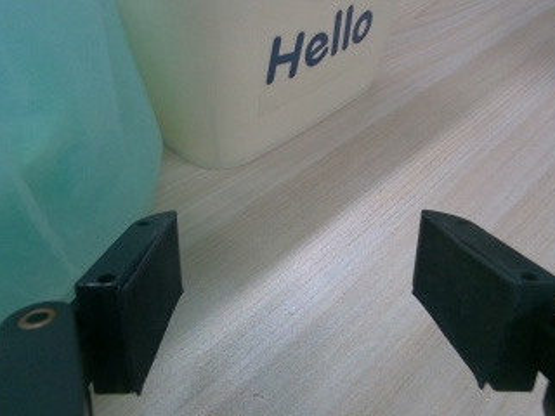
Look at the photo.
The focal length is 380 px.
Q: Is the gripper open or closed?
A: It's open
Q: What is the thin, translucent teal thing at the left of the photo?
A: Probably a plastic bag
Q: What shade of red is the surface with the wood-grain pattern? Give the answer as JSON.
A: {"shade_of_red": null, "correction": "The wood-grain surface isn't red; it's a light greyish beige."}
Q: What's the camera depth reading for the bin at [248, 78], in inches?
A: 6.0
